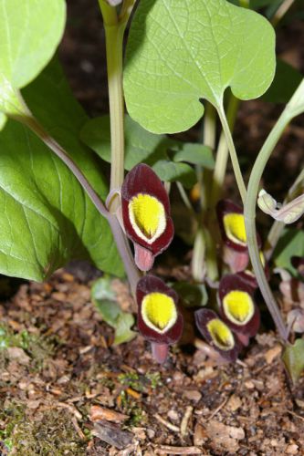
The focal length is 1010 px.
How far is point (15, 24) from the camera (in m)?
0.360
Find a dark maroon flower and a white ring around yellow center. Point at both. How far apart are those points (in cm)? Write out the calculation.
Dark maroon flower: pixel (146, 214), depth ≈ 40.4 cm
White ring around yellow center: pixel (147, 217), depth ≈ 40.4 cm
Gap in the image plane ≈ 0.1 cm
Depth gap = 40.4 - 40.4 = 0.0 cm
Distance = √(gap in the image plane² + depth gap²) = √(0.1² + 0.0²) = 0.1 cm
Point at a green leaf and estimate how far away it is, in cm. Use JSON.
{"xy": [146, 150], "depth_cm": 45.2}
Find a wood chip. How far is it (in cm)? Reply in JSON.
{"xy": [112, 434], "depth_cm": 43.3}
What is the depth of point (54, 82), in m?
0.474
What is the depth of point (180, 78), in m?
0.403
